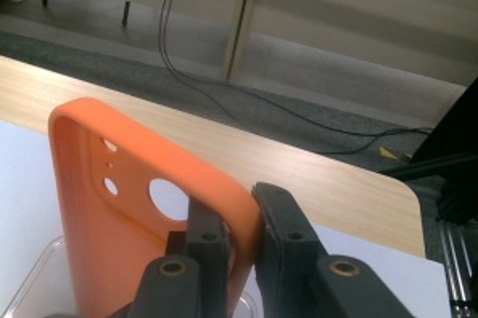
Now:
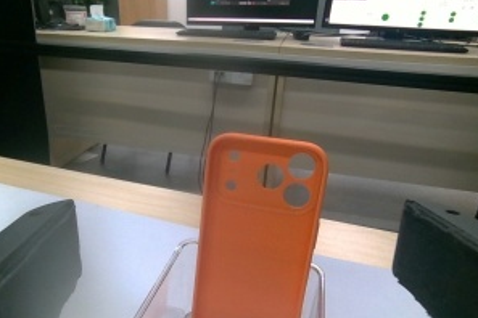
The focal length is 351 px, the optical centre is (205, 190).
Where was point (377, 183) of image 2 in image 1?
[357, 60]
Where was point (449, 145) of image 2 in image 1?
[447, 27]
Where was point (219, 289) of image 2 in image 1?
[112, 302]
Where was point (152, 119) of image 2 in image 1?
out of view
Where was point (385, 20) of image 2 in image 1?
out of view
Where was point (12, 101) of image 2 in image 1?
out of view
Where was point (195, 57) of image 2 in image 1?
out of view
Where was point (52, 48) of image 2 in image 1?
out of view
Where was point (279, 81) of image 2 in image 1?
out of view
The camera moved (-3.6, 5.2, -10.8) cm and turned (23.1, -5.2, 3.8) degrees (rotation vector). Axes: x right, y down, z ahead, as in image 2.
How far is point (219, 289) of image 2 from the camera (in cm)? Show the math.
In image 1: (112, 302)
Lens distortion: small
Without the rotation = (112, 302) rotated by (-23.1, 5.2, -3.8) degrees = (141, 495)
Shift in y = 495 - 289 = 206 px
Pixels from centre = 495 - 190 = 305 px
Depth = (focal length · move down - pixels from centre · move ahead) / shift = (351 · 5.2 - 305 · (-10.8)) / 206 = (1825.2 - (-3294)) / 206 = 5119.2 / 206 = 24.9 cm
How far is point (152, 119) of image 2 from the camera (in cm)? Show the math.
In image 1: out of view, so can't triangulate
Depth by eye ≈ 155.6 cm
